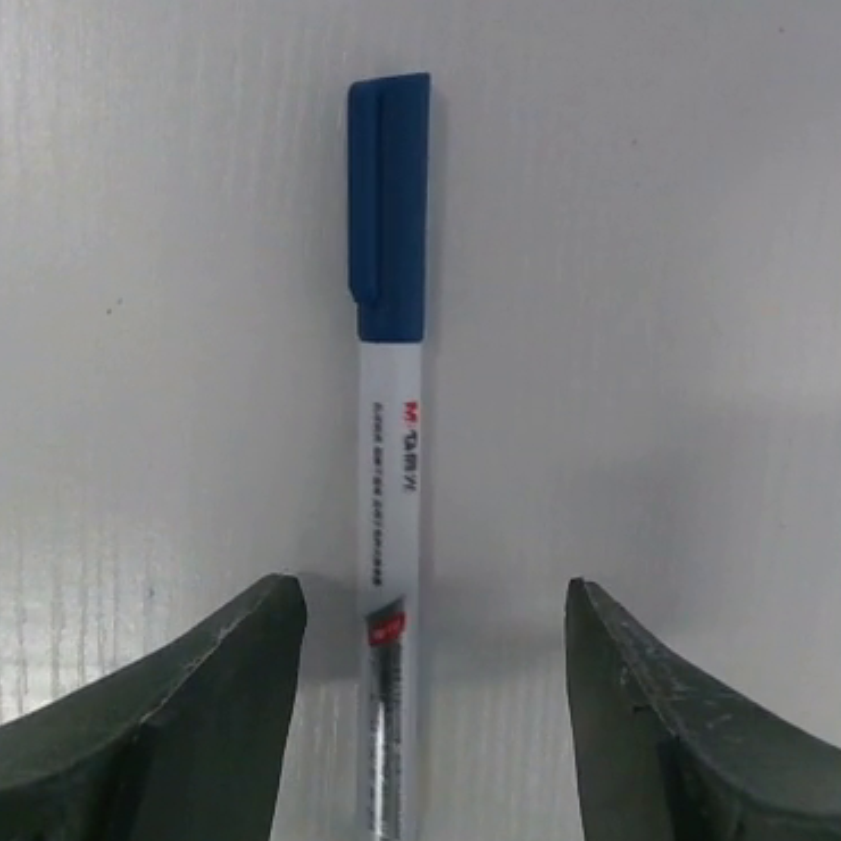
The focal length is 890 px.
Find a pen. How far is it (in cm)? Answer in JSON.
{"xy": [387, 107], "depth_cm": 13.4}
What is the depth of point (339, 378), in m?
0.151
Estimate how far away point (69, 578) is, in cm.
15.2
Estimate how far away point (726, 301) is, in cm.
15.8
